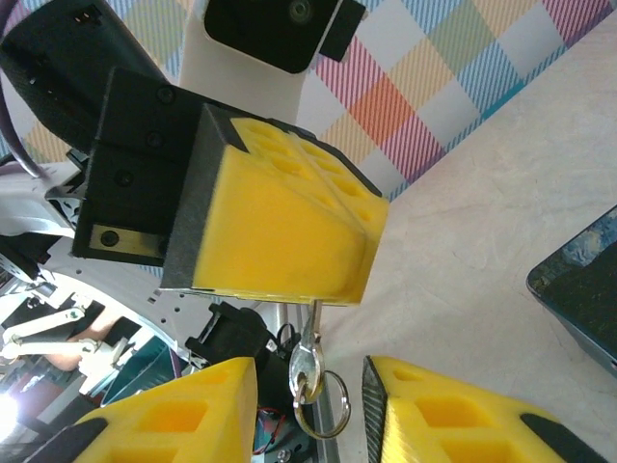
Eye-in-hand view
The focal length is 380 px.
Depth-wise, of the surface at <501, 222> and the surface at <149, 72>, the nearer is the surface at <149, 72>.
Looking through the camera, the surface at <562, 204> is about 38.3 centimetres away.
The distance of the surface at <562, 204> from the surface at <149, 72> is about 39.6 centimetres.
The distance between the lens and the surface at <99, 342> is 118.6 centimetres.
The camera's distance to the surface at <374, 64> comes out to 63.9 centimetres.
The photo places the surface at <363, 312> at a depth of 50.2 centimetres.
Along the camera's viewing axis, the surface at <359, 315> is 50.6 centimetres out.
